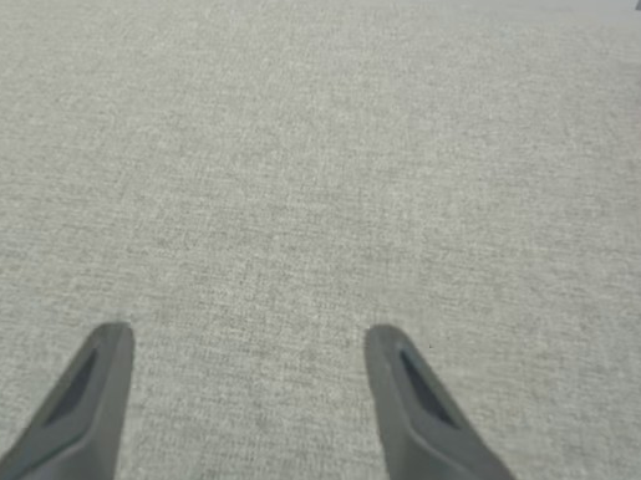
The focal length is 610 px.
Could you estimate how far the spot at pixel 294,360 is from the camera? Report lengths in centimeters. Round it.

It's roughly 16 cm from the lens.

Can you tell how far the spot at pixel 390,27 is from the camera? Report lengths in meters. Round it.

It's 0.33 m away.

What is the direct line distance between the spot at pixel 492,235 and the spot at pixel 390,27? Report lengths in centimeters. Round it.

It's about 17 cm.

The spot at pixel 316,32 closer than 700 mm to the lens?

Yes.

